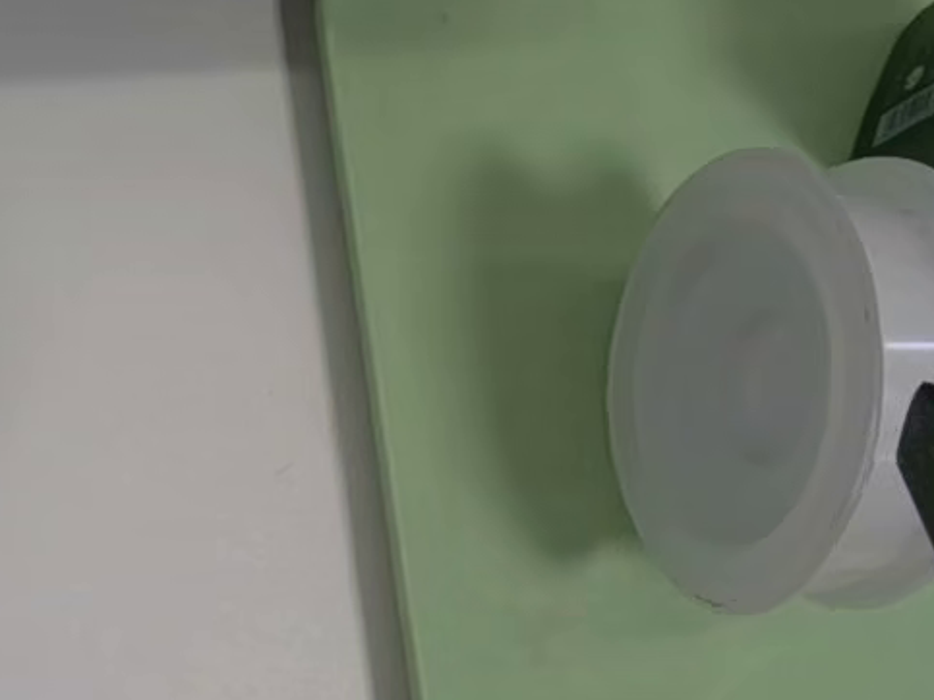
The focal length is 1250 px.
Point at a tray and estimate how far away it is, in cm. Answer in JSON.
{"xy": [577, 37], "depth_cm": 35.2}
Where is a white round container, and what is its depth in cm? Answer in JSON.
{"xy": [809, 289], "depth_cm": 26.0}
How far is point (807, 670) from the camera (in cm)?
34.0
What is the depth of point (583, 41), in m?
0.352
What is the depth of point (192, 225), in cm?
31.8
